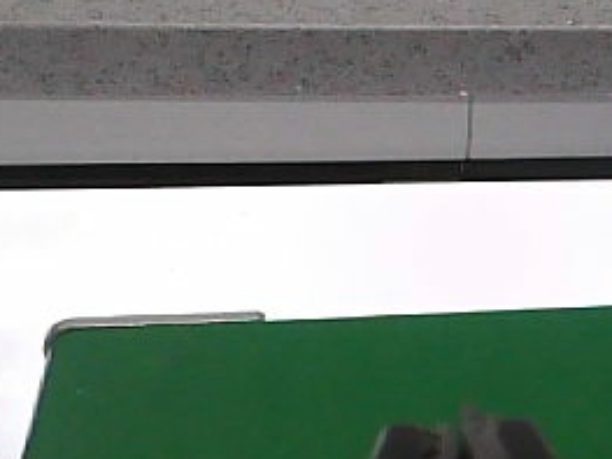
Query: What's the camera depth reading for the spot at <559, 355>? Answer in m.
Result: ~0.415 metres
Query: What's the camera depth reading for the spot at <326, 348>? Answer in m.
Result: ~0.423 metres
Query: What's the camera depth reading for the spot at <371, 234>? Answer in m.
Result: ~0.583 metres
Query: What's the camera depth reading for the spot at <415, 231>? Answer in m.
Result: ~0.583 metres
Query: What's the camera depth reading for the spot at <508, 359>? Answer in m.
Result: ~0.414 metres
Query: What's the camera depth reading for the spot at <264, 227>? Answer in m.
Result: ~0.591 metres
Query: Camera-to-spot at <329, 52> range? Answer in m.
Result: ~0.566 metres
